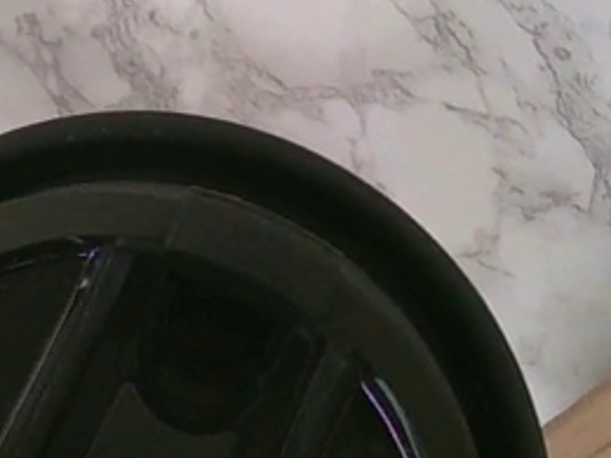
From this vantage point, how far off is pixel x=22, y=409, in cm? 9 cm
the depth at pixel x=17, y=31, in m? 0.40 m
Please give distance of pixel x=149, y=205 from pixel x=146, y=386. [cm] 2 cm
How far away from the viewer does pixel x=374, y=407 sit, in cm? 10 cm
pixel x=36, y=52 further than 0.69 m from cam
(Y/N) N
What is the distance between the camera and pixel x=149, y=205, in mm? 94 mm
